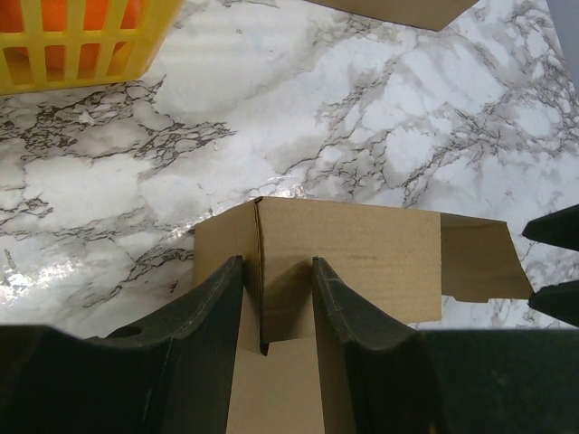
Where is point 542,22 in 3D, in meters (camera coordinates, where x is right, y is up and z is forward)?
(0.361, 0.287, 0.506)

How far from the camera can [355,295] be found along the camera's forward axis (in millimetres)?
101

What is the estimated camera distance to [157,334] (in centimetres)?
7.2

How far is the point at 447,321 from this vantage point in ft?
1.06

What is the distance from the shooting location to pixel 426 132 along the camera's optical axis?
350 millimetres

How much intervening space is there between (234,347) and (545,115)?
0.53 m

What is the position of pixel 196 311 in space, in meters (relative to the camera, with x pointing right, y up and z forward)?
(-0.024, -0.023, 0.089)

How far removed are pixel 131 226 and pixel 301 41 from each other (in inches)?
7.98

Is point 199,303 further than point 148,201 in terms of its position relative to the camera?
No

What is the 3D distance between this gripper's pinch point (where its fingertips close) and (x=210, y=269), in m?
0.06

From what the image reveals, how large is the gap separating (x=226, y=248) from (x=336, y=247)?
53 millimetres

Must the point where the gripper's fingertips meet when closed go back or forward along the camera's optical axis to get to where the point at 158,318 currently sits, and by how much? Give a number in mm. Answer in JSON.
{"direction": "back", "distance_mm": 65}

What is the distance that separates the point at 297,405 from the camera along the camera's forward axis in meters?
0.25

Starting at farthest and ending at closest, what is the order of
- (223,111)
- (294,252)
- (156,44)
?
(223,111), (156,44), (294,252)

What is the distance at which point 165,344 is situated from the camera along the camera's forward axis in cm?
6.0

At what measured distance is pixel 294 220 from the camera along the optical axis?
0.15 meters

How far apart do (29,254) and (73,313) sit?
39 millimetres

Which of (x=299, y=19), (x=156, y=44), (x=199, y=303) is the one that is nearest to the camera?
(x=199, y=303)

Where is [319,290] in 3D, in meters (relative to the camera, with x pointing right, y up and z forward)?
(0.008, -0.021, 0.107)

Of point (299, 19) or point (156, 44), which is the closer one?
point (156, 44)

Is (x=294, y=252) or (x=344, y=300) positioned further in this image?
(x=294, y=252)

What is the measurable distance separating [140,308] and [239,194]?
96 mm

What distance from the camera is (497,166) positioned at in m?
0.40

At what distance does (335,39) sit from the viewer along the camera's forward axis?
0.31 meters

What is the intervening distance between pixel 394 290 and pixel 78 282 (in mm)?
170

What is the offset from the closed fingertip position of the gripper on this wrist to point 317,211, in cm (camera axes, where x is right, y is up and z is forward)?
(1.8, 2.3, 0.5)

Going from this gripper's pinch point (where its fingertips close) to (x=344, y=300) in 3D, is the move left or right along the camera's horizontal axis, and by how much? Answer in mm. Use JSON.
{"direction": "right", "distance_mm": 21}
